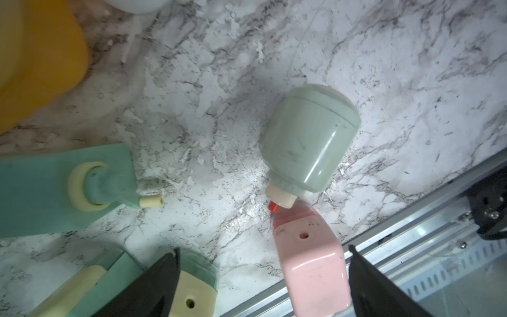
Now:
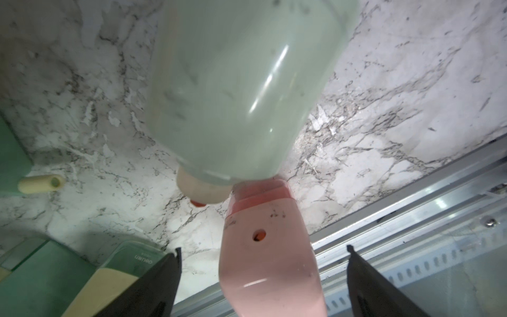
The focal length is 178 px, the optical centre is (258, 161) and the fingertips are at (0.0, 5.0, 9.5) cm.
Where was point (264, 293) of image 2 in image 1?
[312, 271]
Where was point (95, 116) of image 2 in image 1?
[189, 157]
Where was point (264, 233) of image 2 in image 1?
[307, 234]
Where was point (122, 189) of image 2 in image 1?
[192, 209]
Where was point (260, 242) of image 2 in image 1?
[306, 239]
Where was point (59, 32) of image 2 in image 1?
[183, 110]
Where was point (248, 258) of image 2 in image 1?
[299, 248]
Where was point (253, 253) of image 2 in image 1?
[302, 245]
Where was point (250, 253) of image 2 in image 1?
[300, 245]
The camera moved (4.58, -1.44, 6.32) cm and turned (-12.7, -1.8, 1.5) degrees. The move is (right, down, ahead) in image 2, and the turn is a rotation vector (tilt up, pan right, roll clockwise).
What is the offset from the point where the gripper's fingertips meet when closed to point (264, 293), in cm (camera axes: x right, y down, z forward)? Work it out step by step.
Same point in image 1: (312, 271)
Lens distortion: small
Corrected for the turn = (312, 271) rotated by (12.7, 1.8, -1.5) degrees = (315, 222)
Parallax in y = 222 - 293 = -71 px
Pixels from centre = 222 - 161 = 61 px
Depth = (focal length * move down - pixels from centre * move ahead) / parallax = (178 * (-1.44) - 61 * 6.32) / (-71) = (-256.32 - 385.52) / (-71) = -641.84 / (-71) = 9.0 cm
Right of the camera: about 0.3 cm
Down from the camera: about 6.3 cm
From the fingertips = (right, down, depth) - fingertips = (0.3, 6.3, 9.0) - (0.0, 5.0, 9.5) = (0.3, 1.3, -0.5) cm
Between the fingers? yes
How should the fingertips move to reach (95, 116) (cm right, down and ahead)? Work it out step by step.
Same point in image 1: (189, 157)
Lens distortion: small
Corrected for the turn = (189, 157) rotated by (12.7, 1.8, -1.5) degrees = (193, 119)
Parallax in x = 193 - 95 = 98 px
Pixels from centre = 193 - 258 = -65 px
Depth = (focal length * move right - pixels from centre * move ahead) / parallax = (178 * 4.58 - (-65) * 6.32) / 98 = (815.24 - (-410.8)) / 98 = 1226.04 / 98 = 12.5 cm
Right of the camera: about -11.6 cm
Down from the camera: about -3.0 cm
From the fingertips = (right, down, depth) - fingertips = (-11.6, -3.0, 12.5) - (0.0, 5.0, 9.5) = (-11.6, -8.0, 3.0) cm
Between the fingers? no
